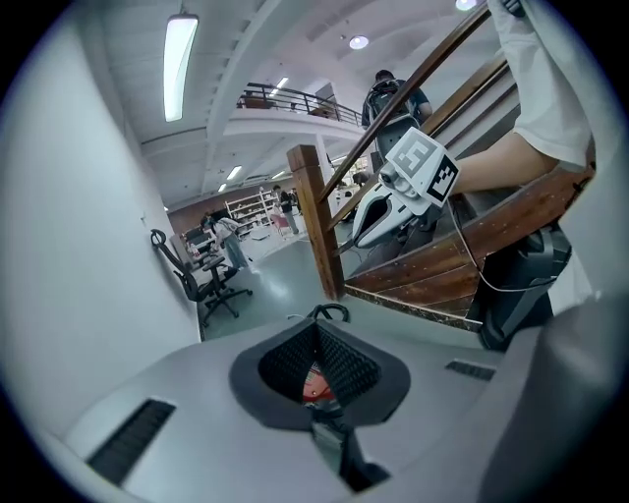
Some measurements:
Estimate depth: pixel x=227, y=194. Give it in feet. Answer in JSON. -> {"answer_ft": 17.0}
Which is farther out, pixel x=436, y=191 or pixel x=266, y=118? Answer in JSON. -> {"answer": "pixel x=266, y=118"}
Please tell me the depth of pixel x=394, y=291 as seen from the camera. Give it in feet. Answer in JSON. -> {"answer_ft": 3.3}
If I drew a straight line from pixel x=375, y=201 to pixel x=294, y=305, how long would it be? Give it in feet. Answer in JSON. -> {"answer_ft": 4.6}
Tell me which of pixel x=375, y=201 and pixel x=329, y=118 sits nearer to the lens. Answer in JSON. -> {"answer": "pixel x=375, y=201"}
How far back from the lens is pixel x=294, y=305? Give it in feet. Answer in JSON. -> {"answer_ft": 4.8}
